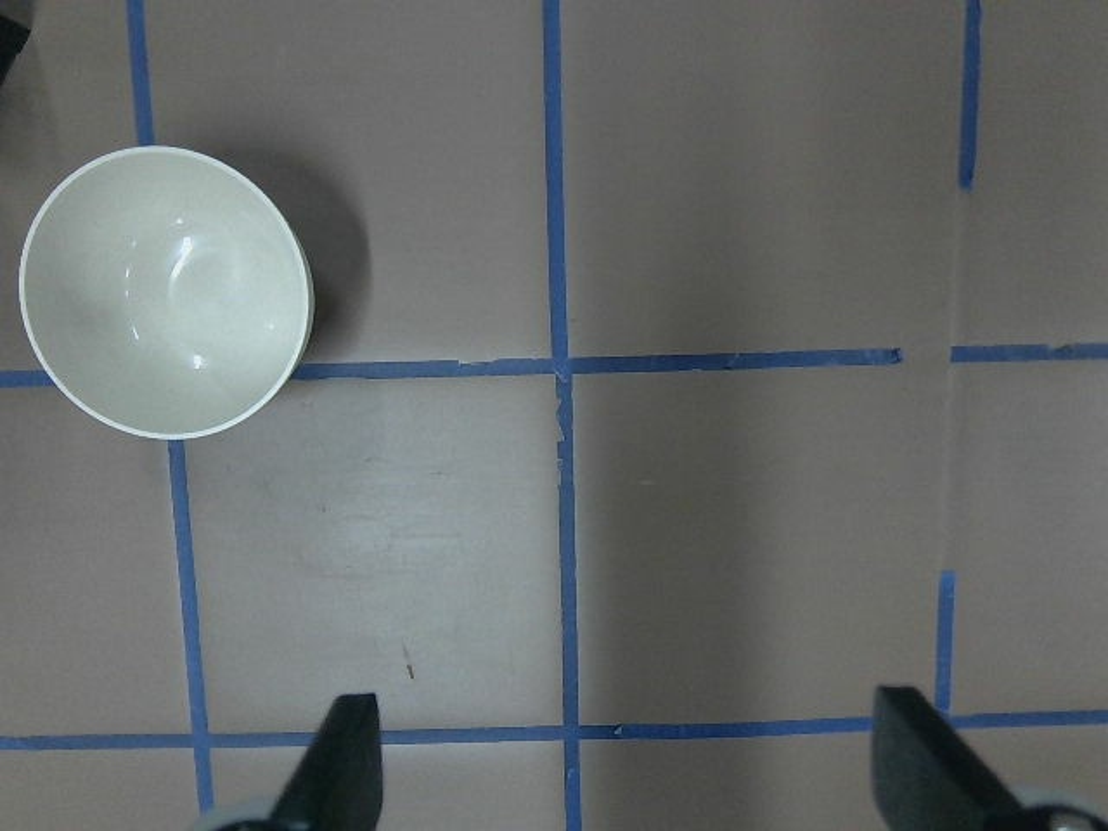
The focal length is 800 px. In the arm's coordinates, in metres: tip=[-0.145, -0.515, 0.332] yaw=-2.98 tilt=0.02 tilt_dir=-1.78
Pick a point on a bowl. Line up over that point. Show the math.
Bowl: pixel (167, 277)
Where the gripper would land: (579, 459)
Error right in the picture ≈ -0.245 m
Error up in the picture ≈ 0.116 m
Picture right, in the arm's axes = (cos(yaw), sin(yaw)) = (cos(-2.98), sin(-2.98)) = (-0.987, -0.161)
Picture up, in the arm's axes = (-sin(yaw), cos(yaw)) = (0.161, -0.987)
Move = error right × picture right + error up × picture up = -0.245 × (-0.987, -0.161) + 0.116 × (0.161, -0.987) = (0.260, -0.075) m
New position = tip + move = (-0.145, -0.515) + (0.260, -0.075) = (0.115, -0.590) m
Distance to move = √(0.260² + (-0.075)²) = 0.271 m
Already lined up (within 0.02 m)? 0.271 ≥ 0.02, so no
